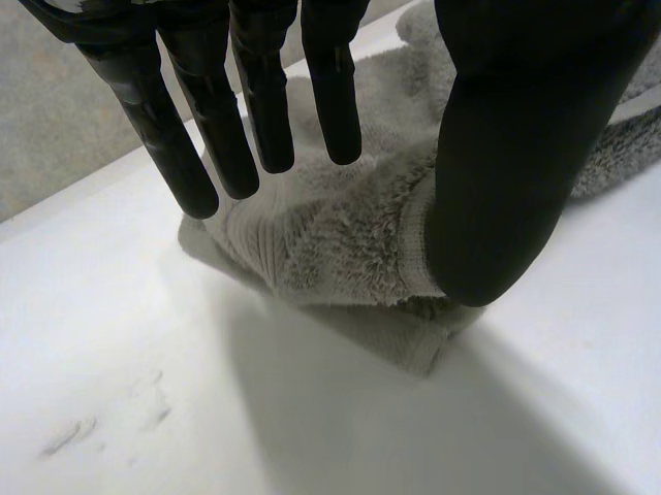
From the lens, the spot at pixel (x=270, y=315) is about 0.19 metres away.
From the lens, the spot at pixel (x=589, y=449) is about 0.11 metres away.
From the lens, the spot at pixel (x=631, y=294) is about 0.14 metres away.
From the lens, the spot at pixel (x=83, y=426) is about 0.18 metres away.
